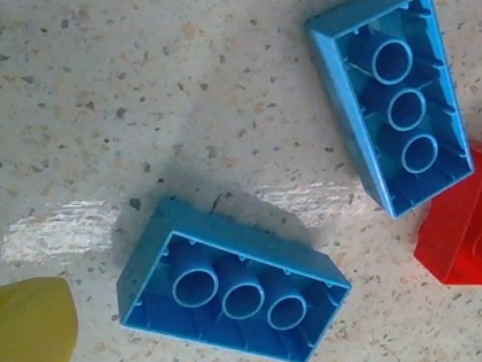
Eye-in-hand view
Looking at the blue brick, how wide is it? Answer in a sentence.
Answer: In reality, the blue brick is 36 millimetres wide.
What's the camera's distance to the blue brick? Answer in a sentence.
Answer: The z-distance from the camera to the blue brick is 151 millimetres.
